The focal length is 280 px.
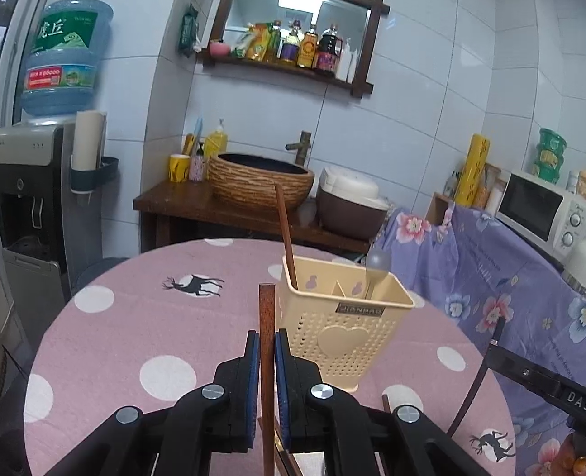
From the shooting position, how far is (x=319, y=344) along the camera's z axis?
10.84 inches

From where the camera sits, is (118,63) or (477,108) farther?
(477,108)

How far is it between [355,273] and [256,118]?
3.396 feet

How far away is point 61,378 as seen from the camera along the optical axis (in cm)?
20.8

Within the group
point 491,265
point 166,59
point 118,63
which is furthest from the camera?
point 491,265

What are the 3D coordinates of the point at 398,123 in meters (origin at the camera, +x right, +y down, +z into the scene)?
(0.516, -0.560, 1.196)

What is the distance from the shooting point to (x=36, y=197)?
21.09 inches

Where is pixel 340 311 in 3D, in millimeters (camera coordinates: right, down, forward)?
(46, 69, 258)

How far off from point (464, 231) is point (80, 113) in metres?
1.438

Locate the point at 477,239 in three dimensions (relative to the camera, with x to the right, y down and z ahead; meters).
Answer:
(0.768, -0.015, 0.972)

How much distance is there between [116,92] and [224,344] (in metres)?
0.871

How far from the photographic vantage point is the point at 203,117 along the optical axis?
1126mm

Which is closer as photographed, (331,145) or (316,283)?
(316,283)

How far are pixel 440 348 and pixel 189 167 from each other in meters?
1.068

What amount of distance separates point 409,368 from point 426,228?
2.039 feet

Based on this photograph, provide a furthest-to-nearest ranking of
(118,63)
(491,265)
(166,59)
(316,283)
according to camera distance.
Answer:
(491,265)
(166,59)
(118,63)
(316,283)

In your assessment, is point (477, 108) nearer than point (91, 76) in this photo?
No

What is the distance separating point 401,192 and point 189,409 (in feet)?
4.689

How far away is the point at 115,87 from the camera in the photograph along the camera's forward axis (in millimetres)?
685

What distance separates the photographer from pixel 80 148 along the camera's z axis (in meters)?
0.557

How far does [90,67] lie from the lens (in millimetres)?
548

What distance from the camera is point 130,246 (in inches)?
35.96

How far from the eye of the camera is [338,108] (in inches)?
45.64
